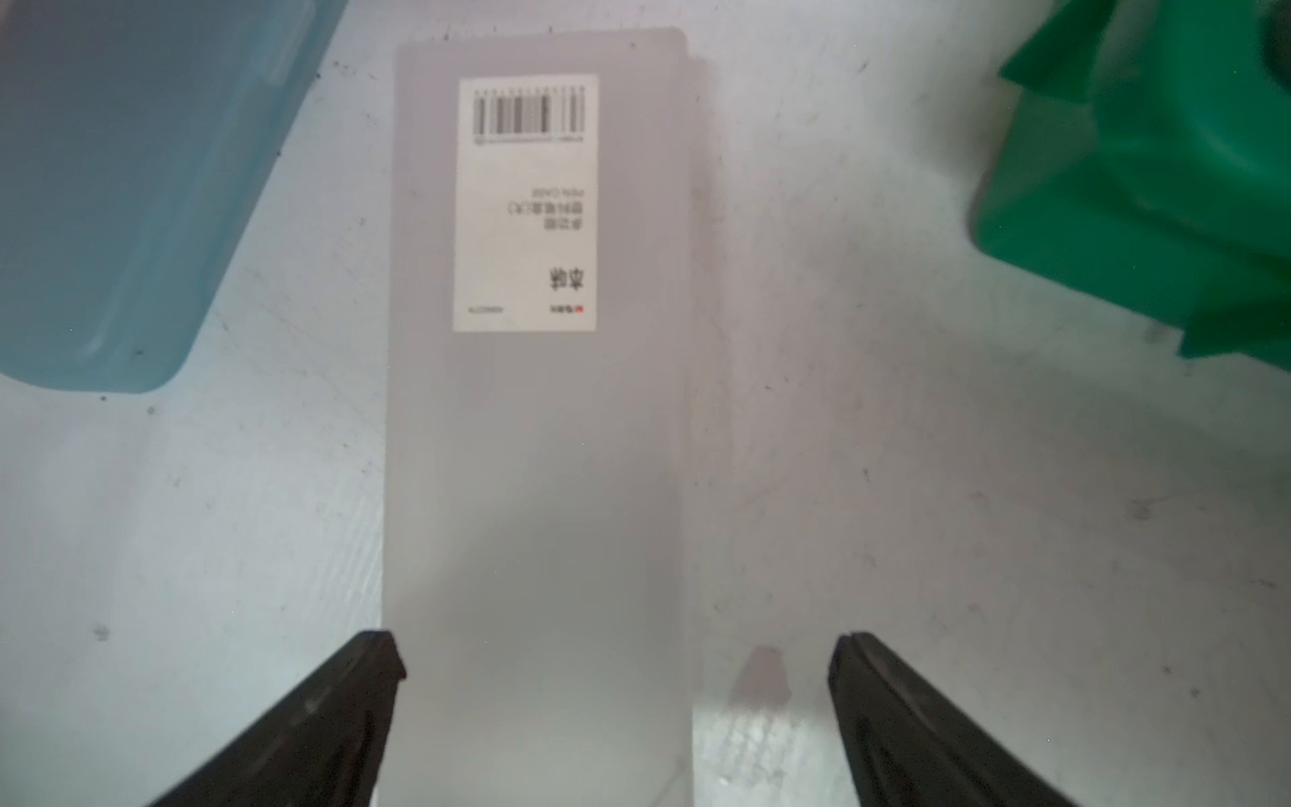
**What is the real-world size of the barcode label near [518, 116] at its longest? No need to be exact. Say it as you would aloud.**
Three centimetres

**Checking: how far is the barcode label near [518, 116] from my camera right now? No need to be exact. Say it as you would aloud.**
Eleven centimetres

